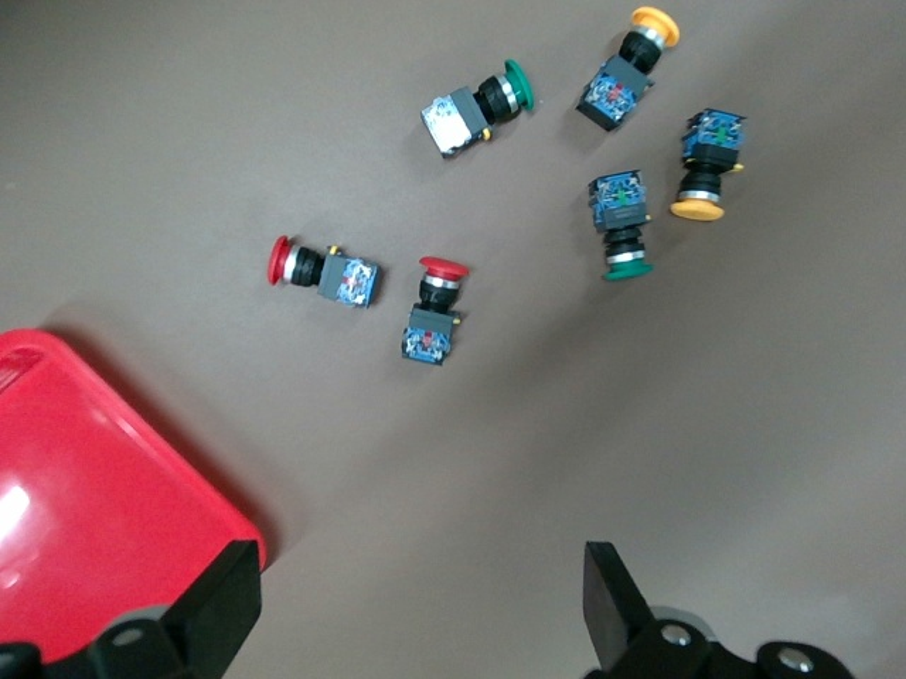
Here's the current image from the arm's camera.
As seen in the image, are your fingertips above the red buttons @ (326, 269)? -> no
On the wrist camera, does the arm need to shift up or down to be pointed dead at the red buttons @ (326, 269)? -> up
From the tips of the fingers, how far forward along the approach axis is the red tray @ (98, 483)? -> around 27.4 cm
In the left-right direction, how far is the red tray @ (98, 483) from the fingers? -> 28.4 cm left
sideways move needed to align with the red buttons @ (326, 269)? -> 8.6 cm left
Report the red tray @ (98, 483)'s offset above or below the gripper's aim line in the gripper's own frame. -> 7.5 cm down
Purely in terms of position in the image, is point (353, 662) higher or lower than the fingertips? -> lower
